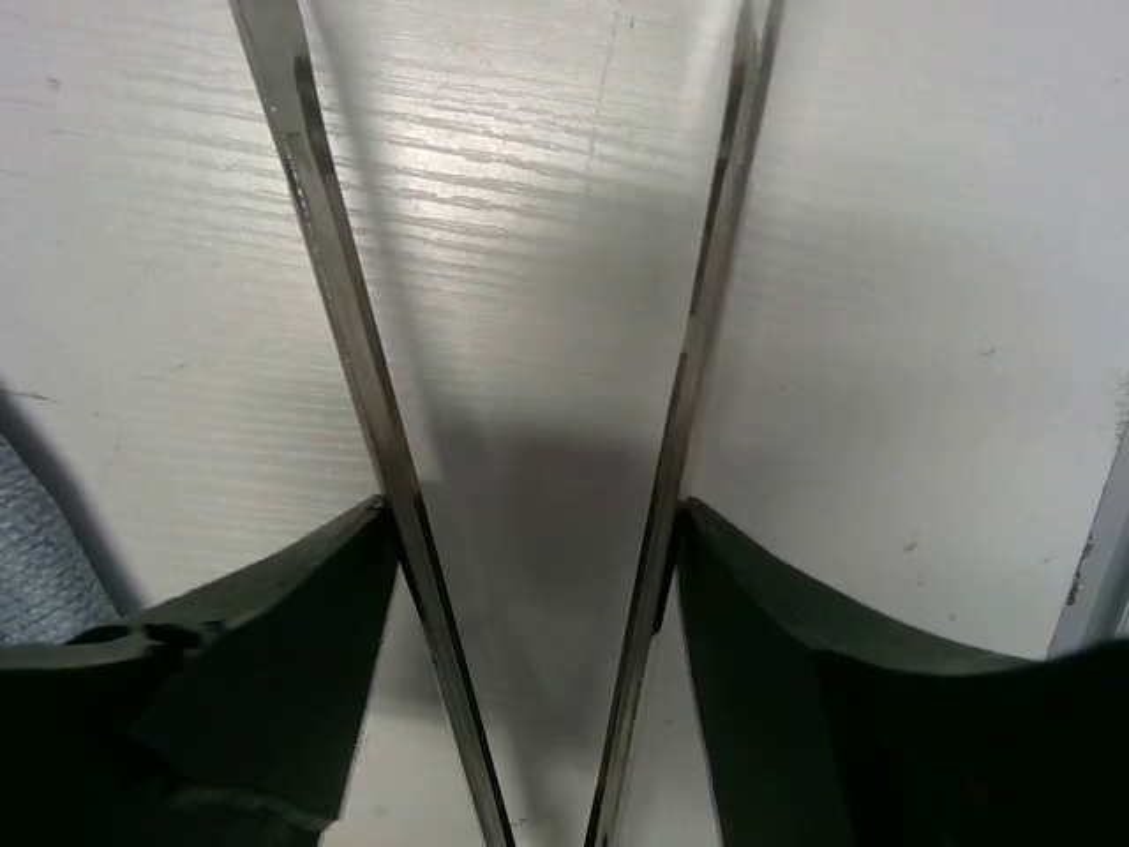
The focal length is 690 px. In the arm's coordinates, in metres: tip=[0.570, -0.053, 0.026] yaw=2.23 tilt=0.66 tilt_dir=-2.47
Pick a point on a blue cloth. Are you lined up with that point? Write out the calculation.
Blue cloth: pixel (53, 595)
Going straight down, the gripper lands at: (537, 500)
Error right in the picture ≈ -0.107 m
Error up in the picture ≈ -0.020 m
Picture right, in the arm's axes = (cos(yaw), sin(yaw)) = (cos(2.23), sin(2.23)) = (-0.612, 0.790)
Picture up, in the arm's axes = (-sin(yaw), cos(yaw)) = (-0.790, -0.612)
Move = error right × picture right + error up × picture up = -0.107 × (-0.612, 0.790) + (-0.020) × (-0.790, -0.612) = (0.081, -0.072) m
Goal = tip + move = (0.570, -0.053) + (0.081, -0.072) = (0.651, -0.125) m
Distance to move = √(0.081² + (-0.072)²) = 0.108 m
Lined up (within 0.02 m)? 0.108 ≥ 0.02, so no
